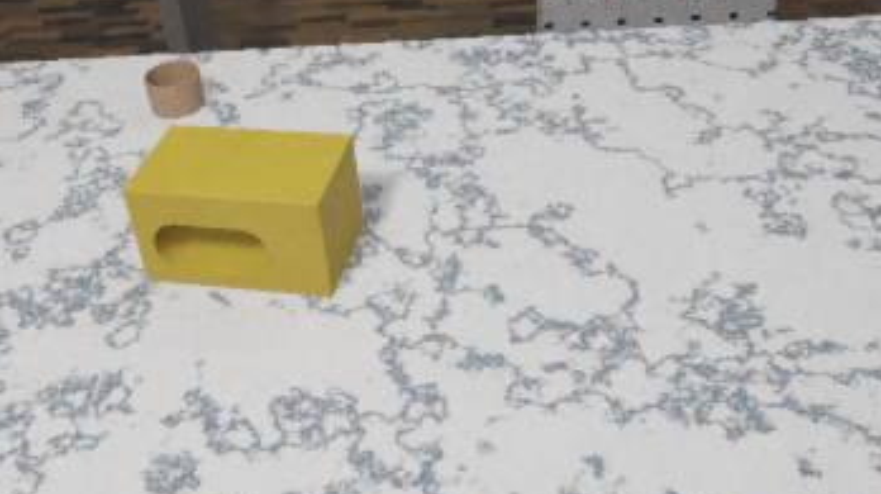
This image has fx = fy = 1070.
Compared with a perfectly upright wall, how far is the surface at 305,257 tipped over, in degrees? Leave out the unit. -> 0
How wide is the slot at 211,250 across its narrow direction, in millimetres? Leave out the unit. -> 36
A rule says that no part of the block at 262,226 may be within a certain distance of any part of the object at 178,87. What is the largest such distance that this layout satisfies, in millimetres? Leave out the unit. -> 133
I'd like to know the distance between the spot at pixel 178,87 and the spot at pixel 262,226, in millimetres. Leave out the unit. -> 245
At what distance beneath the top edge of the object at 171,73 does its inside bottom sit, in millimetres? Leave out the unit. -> 23
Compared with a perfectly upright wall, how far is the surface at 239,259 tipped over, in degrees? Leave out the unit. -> 89
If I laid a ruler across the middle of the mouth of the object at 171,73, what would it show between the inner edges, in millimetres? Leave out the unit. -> 42
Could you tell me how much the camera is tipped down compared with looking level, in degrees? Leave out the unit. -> 38
